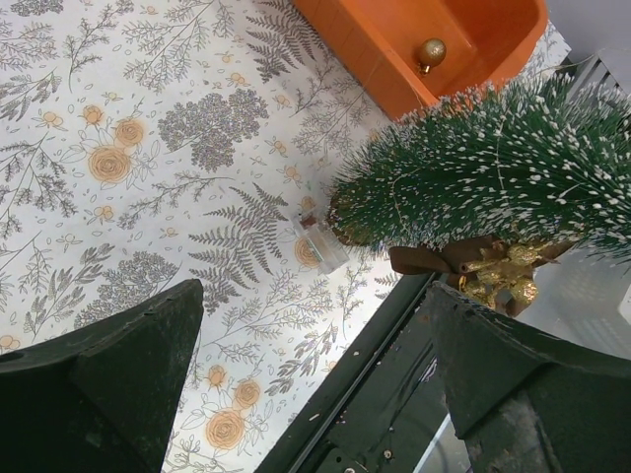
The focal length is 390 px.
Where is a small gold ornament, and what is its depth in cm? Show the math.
Pixel: (432, 51)
Edge pixels: (421, 44), (437, 64)
Span in the image = √((437 − 421)² + (64 − 44)²) = 26 px
Real span ≈ 3.6 cm
Depth = focal length × real span / span in the image = 390 × 3.6 / 26 = 54.0 cm
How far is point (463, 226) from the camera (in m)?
0.200
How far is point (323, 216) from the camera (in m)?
0.460
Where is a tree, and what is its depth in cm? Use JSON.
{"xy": [525, 162], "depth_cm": 15.7}
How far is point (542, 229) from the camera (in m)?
0.156
